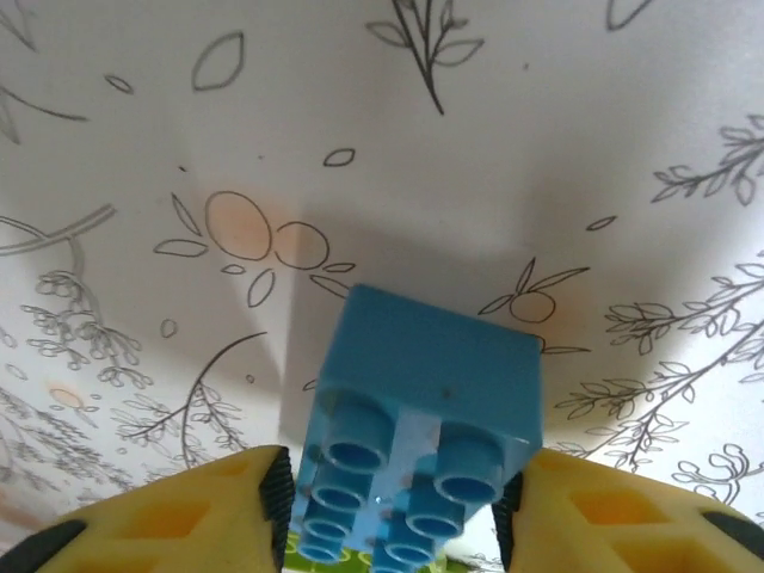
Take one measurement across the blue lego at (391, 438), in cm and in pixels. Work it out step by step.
Physical span ≈ 3.1 cm
Opposite edges: (311, 414), (513, 475)
Apparent span = √((513 - 311)² + (475 - 414)²) = 211 px
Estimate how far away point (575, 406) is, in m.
0.084
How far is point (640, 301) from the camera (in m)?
0.066
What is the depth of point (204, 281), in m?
0.081
